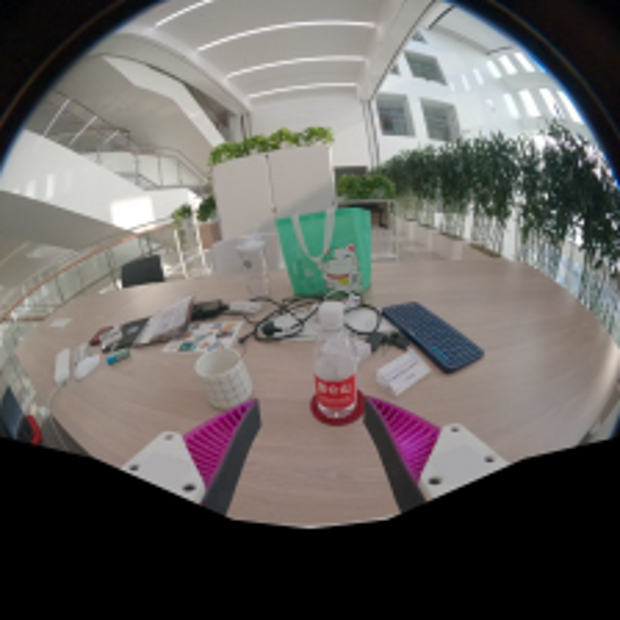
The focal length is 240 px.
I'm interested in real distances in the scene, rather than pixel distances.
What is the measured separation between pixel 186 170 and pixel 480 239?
20.230 ft

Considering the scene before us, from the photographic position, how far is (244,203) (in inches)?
107.23

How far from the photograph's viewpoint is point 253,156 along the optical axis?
8.043ft

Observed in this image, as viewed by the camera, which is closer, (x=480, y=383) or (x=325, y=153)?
(x=480, y=383)

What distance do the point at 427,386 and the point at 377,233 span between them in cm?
295.8

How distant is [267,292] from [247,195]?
242.6 centimetres

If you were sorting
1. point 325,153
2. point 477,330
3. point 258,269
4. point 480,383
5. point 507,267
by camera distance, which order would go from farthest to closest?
point 325,153 > point 507,267 > point 258,269 > point 477,330 > point 480,383

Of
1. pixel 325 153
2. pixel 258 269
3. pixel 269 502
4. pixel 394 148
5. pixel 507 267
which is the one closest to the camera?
pixel 269 502

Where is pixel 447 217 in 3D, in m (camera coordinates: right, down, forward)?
(2.075, -1.400, 3.089)

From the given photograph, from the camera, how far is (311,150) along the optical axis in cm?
240.1

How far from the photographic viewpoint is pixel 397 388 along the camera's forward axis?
36.6 cm

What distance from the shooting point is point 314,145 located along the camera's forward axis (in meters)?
2.42

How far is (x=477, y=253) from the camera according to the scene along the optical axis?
231.9 cm

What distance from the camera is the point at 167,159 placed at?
12.989ft

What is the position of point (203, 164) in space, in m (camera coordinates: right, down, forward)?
(-2.785, -3.710, 4.947)

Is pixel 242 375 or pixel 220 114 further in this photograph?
pixel 220 114

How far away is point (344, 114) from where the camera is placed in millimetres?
4788

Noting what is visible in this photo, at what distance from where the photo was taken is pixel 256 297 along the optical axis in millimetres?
754

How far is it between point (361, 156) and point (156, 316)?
6326 millimetres

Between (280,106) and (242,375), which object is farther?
(280,106)

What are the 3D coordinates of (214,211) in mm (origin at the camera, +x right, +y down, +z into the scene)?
(-1368, -1366, 3024)

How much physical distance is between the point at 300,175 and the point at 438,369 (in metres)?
2.75

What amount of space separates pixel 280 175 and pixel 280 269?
2.04m
